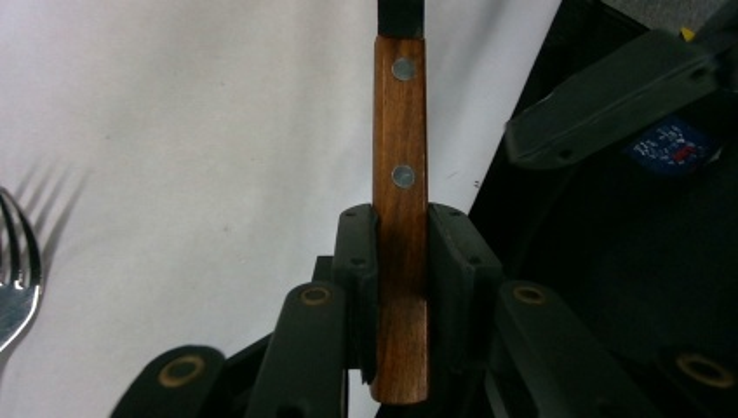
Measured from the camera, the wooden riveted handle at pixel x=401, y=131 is 8.7 centimeters away.
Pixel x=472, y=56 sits 16.8 centimeters from the camera.
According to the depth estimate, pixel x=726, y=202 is 18.1 centimeters from the camera.
